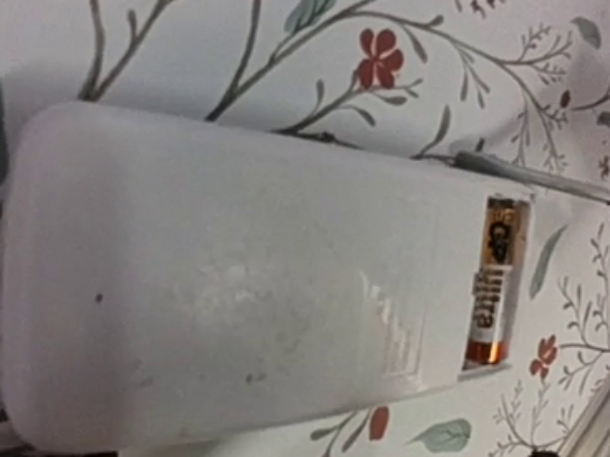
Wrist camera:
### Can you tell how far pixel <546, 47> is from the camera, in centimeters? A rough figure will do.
I'd say 17 cm.

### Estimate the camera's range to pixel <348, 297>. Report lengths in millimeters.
That's 104 mm.

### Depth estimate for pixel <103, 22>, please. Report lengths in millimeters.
Close to 87 mm.

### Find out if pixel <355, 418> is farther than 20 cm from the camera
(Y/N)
N

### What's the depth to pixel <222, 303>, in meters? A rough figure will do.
That's 0.09 m.

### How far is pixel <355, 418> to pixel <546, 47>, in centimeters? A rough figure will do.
13 cm or so.

